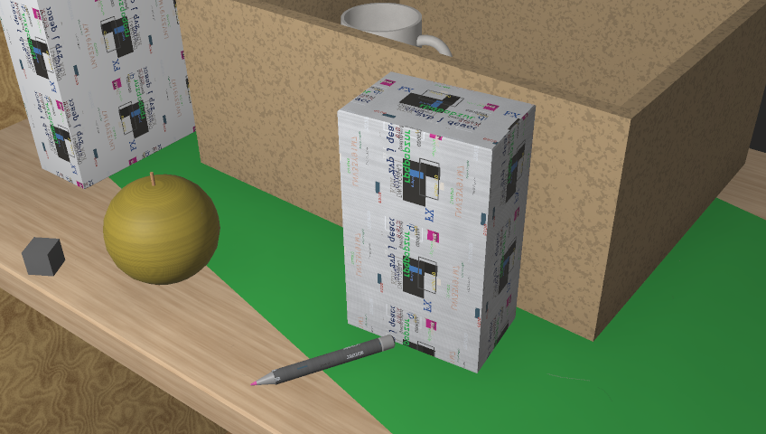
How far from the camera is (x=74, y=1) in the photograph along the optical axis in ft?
2.219

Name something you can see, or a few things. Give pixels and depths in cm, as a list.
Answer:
- box [434,213]: 50.1 cm

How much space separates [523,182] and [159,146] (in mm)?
412

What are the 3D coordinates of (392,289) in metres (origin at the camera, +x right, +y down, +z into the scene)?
(0.006, 0.048, 0.553)

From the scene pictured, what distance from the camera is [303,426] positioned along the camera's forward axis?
517 mm

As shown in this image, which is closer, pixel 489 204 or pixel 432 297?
pixel 489 204

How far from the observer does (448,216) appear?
19.55 inches

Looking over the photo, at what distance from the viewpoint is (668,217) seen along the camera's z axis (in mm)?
621

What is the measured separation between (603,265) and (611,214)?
3.9 cm

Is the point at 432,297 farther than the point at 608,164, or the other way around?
the point at 432,297

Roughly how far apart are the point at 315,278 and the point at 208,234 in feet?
0.287

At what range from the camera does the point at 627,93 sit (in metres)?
0.798

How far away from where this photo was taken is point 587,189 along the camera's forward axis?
1.710ft

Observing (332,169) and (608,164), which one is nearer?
(608,164)

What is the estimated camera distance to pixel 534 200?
0.552 m

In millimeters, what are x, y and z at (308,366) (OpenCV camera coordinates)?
(-48, 97, 547)

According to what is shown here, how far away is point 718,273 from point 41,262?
51.2cm

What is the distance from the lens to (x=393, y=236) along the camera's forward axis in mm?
528
